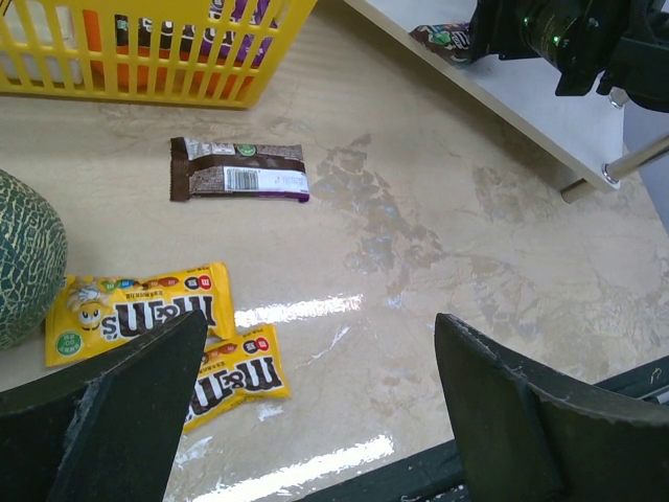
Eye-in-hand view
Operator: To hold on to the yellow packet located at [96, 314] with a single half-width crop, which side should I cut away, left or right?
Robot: right
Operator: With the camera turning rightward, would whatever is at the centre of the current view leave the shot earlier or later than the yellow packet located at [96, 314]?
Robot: later
